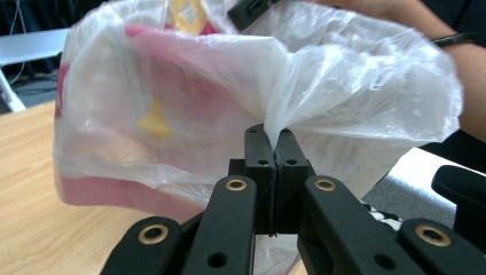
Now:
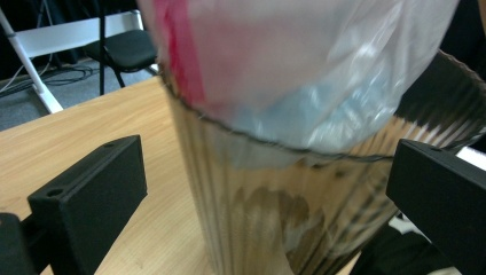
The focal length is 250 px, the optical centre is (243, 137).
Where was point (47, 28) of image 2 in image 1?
[20, 35]
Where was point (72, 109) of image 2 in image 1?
[35, 109]
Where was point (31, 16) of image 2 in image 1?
[5, 23]
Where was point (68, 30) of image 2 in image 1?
[41, 39]
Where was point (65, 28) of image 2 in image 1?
[39, 36]
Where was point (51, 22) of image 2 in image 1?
[24, 30]
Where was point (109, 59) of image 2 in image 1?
hidden
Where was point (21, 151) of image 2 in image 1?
out of view
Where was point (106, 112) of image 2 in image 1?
hidden
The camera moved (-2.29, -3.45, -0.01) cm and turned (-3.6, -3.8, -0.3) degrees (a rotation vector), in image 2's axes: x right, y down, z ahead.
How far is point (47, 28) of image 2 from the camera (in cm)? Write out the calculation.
In image 1: (20, 35)
Lens distortion: small
Corrected for the turn = (20, 35) rotated by (3.6, 3.8, 0.3) degrees = (43, 21)
Disparity in y = 21 - 28 = -7 px, too small to triangulate
Depth ≈ 155.5 cm
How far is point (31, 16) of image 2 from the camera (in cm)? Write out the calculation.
In image 1: (5, 23)
Lens distortion: small
Corrected for the turn = (5, 23) rotated by (3.6, 3.8, 0.3) degrees = (29, 10)
Disparity in y = 10 - 16 = -6 px, too small to triangulate
Depth ≈ 158.2 cm
